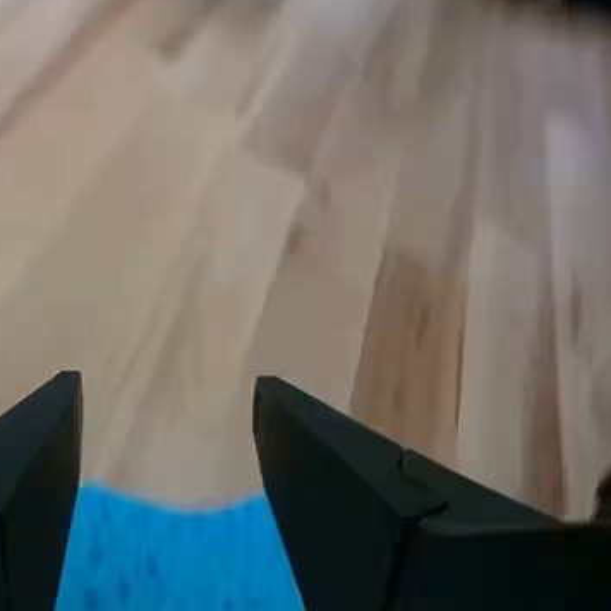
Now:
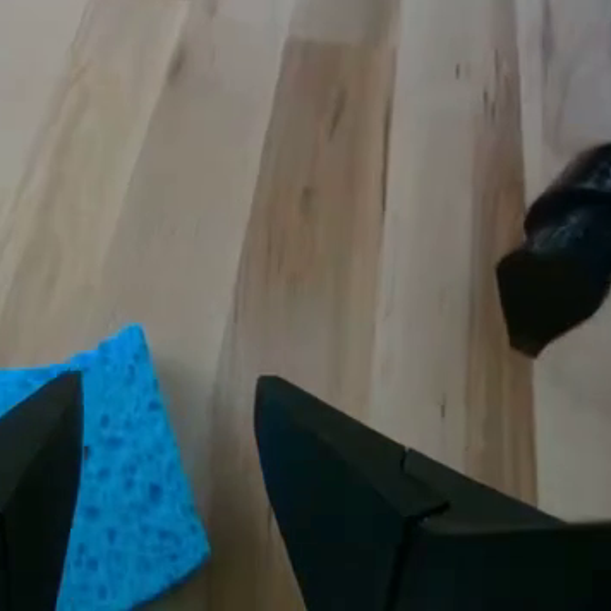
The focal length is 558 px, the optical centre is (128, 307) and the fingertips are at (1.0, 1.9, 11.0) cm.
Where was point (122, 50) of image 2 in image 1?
[247, 210]
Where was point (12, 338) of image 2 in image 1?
[139, 457]
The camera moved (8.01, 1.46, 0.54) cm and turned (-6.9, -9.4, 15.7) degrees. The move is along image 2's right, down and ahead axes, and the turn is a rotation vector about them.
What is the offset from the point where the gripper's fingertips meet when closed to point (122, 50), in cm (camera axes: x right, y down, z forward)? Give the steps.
Same point in image 1: (247, 210)
Lens distortion: small
Without the rotation = (247, 210) rotated by (6.9, 9.4, -15.7) degrees = (308, 89)
Shift in x = 308 − 122 = 186 px
Pixels from centre = 308 − 128 = 180 px
Depth = (focal length × move right − pixels from centre × move ahead) / shift = (558 × 8.01 − 180 × 0.54) / 186 = (4469.58 − 97.2) / 186 = 4372.38 / 186 = 23.5 cm
Right of the camera = (x − centre x) × depth / focal length = (122 − 128) × 23.5 / 558 = -0.3 cm
Down from the camera = (y − centre y) × depth / focal length = (50 − 307) × 23.5 / 558 = -10.8 cm
Offset = (right, down, depth) − fingertips = (-0.3, -10.8, 23.5) − (1.0, 1.9, 11.0) = (-1.3, -12.7, 12.5) cm
If I closed now, would that point be between the fingertips? no
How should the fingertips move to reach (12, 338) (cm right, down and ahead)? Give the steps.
Same point in image 1: (139, 457)
Lens distortion: small
Without the rotation = (139, 457) rotated by (6.9, 9.4, -15.7) degrees = (261, 369)
Shift in x = 261 − 12 = 249 px
Pixels from centre = 261 − 128 = 133 px
Depth = (focal length × move right − pixels from centre × move ahead) / shift = (558 × 8.01 − 133 × 0.54) / 249 = (4469.58 − 71.82) / 249 = 4397.76 / 249 = 17.7 cm
Right of the camera = (x − centre x) × depth / focal length = (12 − 128) × 17.7 / 558 = -3.7 cm
Down from the camera = (y − centre y) × depth / focal length = (338 − 307) × 17.7 / 558 = 1.0 cm
Offset = (right, down, depth) − fingertips = (-3.7, 1.0, 17.7) − (1.0, 1.9, 11.0) = (-4.7, -0.9, 6.7) cm
If I closed now, would that point be between the fingertips? no
